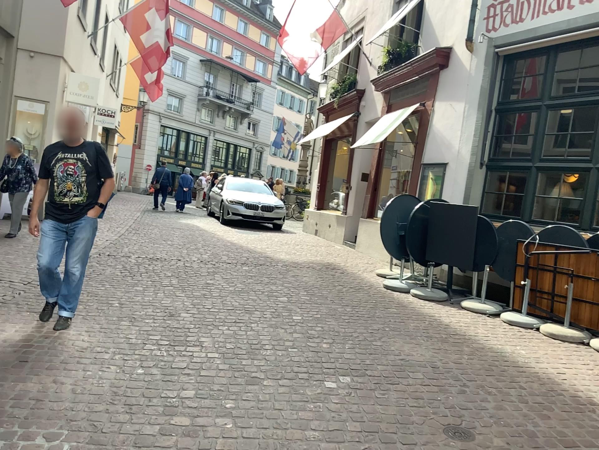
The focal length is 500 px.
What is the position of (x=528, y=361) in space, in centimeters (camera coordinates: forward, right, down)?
(409, 192, 111)

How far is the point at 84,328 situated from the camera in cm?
394

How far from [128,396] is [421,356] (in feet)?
7.34

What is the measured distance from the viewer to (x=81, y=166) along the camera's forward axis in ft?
12.5

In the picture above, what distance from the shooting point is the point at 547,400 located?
331 cm

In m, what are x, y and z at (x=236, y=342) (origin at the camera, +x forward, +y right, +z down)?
(3.93, -0.46, 0.92)

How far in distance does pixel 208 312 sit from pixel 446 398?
7.77ft

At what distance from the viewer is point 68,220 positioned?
12.6ft

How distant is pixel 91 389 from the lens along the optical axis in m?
2.91

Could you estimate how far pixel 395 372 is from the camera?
356 centimetres

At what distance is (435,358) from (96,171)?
304 cm

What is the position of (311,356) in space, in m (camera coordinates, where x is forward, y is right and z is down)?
(3.75, 0.12, 0.98)

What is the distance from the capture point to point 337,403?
3.00 meters

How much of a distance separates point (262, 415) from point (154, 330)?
5.26 feet

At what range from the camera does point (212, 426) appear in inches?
103

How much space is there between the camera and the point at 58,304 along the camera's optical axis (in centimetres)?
402
